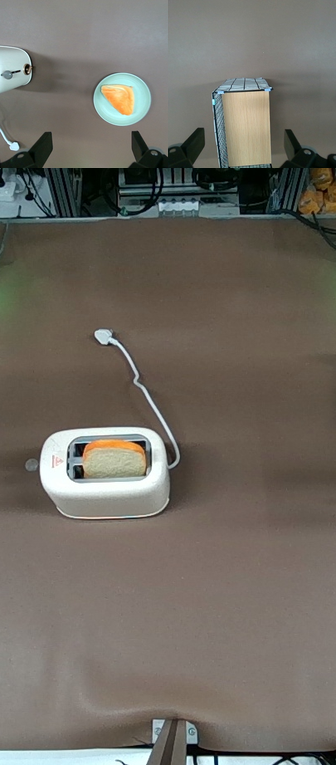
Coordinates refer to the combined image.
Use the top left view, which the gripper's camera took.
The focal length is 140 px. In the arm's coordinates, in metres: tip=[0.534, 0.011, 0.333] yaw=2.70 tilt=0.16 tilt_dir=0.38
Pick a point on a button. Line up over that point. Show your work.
Button: at (7, 74)
Spot straight below the gripper: (109, 76)
Gap right in the image ≈ -0.264 m
Gap up in the image ≈ 0.034 m
Image right, in the arm's axes = (cos(yaw), sin(yaw)) = (cos(2.70), sin(2.70)) = (-0.904, 0.427)
Image up, in the arm's axes = (-sin(yaw), cos(yaw)) = (-0.427, -0.904)
Move = gap right × image right + gap up × image up = -0.264 × (-0.904, 0.427) + 0.034 × (-0.427, -0.904) = (0.224, -0.143) m
New position = tip + move = (0.534, 0.011) + (0.224, -0.143) = (0.758, -0.132) m
Distance to move = √(0.224² + (-0.143)²) = 0.266 m
Lined up to begin with (within 0.02 m)? 0.266 ≥ 0.02, so no
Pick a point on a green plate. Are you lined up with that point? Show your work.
Green plate: at (144, 105)
Spot straight below the gripper: (109, 76)
Gap right in the image ≈ 0.122 m
Gap up in the image ≈ -0.107 m
Image right, in the arm's axes = (cos(yaw), sin(yaw)) = (cos(2.70), sin(2.70)) = (-0.904, 0.427)
Image up, in the arm's axes = (-sin(yaw), cos(yaw)) = (-0.427, -0.904)
Move = gap right × image right + gap up × image up = 0.122 × (-0.904, 0.427) + (-0.107) × (-0.427, -0.904) = (-0.065, 0.149) m
New position = tip + move = (0.534, 0.011) + (-0.065, 0.149) = (0.469, 0.160) m
Distance to move = √((-0.065)² + 0.149²) = 0.163 m
Lined up (within 0.02 m)? 0.163 ≥ 0.02, so no
